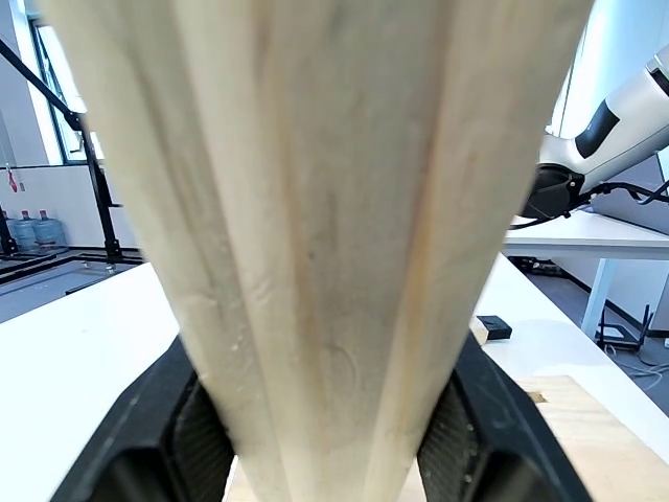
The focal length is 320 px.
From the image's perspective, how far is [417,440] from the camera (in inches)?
2.61

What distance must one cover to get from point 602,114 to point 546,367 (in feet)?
0.825

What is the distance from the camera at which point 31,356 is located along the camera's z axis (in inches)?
13.86

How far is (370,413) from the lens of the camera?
60 millimetres

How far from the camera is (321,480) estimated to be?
6.9 cm

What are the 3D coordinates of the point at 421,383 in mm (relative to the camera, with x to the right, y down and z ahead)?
(16, 20, 58)

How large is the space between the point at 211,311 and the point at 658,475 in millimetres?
274

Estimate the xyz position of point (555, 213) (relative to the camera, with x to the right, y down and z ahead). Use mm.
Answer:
(236, -64, 340)

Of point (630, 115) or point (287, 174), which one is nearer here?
point (287, 174)

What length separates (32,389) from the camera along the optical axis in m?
0.302

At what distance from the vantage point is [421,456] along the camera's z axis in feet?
0.224

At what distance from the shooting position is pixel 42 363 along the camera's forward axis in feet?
1.114

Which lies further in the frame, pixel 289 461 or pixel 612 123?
pixel 612 123

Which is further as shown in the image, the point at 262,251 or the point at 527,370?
the point at 527,370

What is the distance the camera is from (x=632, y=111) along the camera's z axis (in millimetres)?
278

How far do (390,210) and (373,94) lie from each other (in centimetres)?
1.8

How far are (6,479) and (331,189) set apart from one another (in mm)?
319

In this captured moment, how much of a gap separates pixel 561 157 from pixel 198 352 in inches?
15.75

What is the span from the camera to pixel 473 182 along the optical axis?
0.062 meters

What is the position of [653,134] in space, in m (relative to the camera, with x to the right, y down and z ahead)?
(0.281, -0.123, 0.276)

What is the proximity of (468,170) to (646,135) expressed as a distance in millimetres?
347

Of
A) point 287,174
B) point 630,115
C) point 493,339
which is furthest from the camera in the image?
point 493,339

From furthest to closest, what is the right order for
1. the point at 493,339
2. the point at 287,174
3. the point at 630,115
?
the point at 493,339 → the point at 630,115 → the point at 287,174
